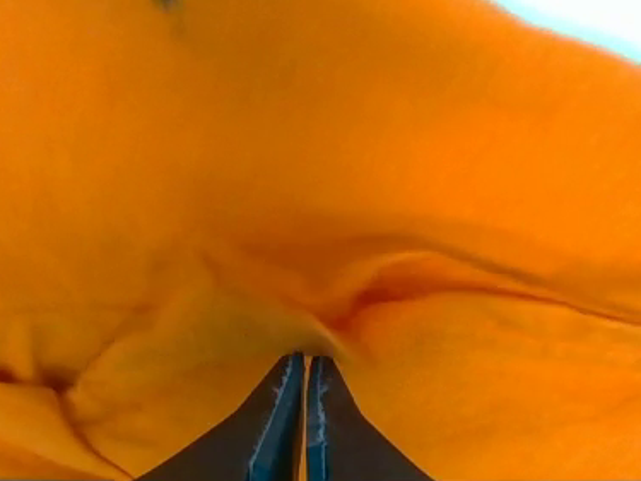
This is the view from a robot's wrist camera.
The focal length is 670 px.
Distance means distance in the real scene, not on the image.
Going straight from the spot at (x=539, y=106) to the spot at (x=277, y=307) covers 7.5 centimetres.
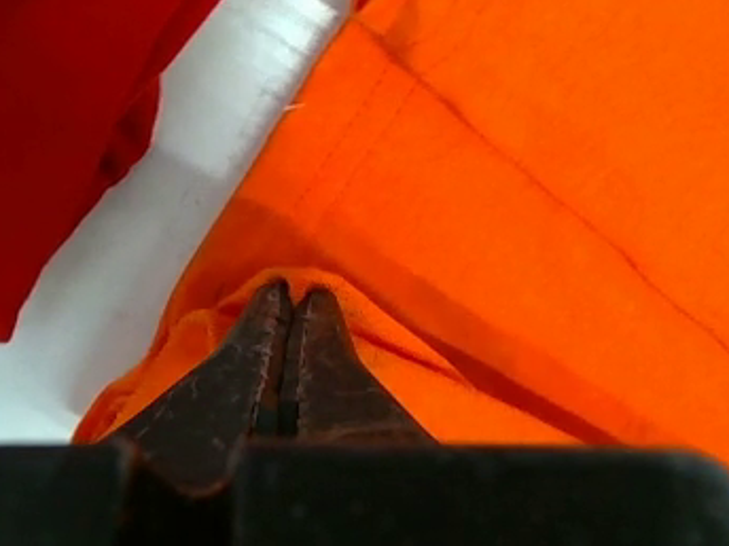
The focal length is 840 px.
Going straight from the spot at (x=590, y=159) to the spot at (x=174, y=466) covers 13.1 centimetres.
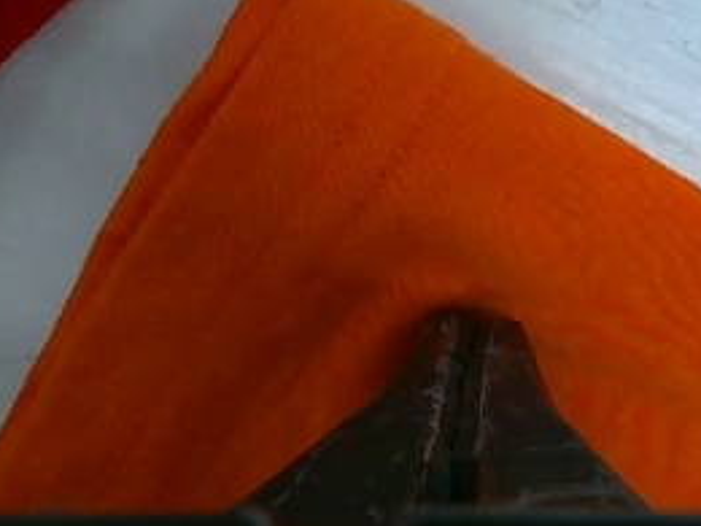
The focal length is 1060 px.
Going straight from the spot at (x=430, y=106) to the spot at (x=489, y=98) covers 0.8 centimetres.
